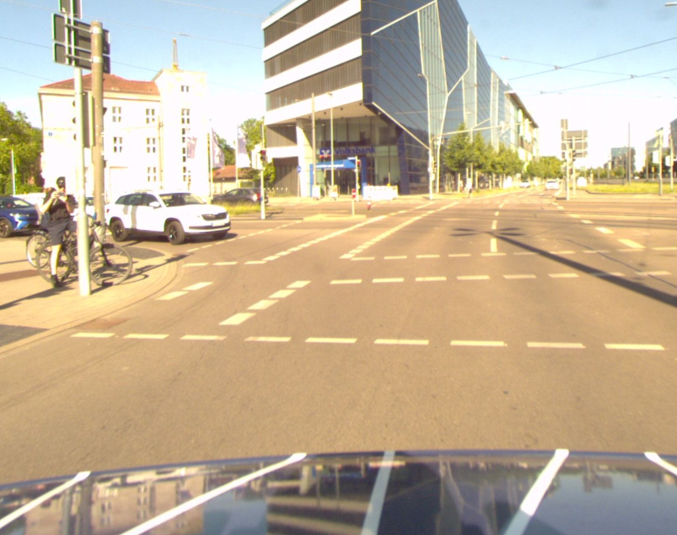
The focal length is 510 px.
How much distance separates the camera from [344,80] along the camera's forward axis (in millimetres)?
43326

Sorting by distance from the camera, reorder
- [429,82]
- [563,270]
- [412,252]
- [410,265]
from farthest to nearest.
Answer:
[429,82]
[412,252]
[410,265]
[563,270]

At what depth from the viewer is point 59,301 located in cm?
871

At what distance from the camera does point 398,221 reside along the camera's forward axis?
2019 cm

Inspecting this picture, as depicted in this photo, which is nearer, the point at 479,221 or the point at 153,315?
the point at 153,315

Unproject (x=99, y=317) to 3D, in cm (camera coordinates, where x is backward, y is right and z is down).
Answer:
(-765, -325, 64)

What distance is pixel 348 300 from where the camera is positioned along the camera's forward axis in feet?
25.4

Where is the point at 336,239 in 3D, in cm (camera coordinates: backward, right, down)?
(-1549, 5, -88)

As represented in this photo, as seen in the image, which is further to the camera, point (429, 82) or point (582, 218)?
point (429, 82)

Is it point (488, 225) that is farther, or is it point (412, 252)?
point (488, 225)

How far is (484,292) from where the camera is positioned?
25.0 feet

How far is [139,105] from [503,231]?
188ft

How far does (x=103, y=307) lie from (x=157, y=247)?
8.05m

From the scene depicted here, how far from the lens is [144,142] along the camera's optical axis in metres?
62.2

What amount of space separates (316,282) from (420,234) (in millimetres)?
7073

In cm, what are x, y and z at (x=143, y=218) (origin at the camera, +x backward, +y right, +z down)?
(-1633, -586, -159)

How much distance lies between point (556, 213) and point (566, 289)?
16.0 metres

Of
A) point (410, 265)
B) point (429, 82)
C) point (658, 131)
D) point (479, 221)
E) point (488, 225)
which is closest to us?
point (410, 265)

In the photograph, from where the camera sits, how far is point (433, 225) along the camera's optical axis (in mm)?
18201

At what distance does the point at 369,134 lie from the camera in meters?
52.2

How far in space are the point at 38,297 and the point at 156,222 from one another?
724 centimetres

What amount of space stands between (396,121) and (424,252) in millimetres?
34814

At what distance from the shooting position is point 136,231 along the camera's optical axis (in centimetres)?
1665
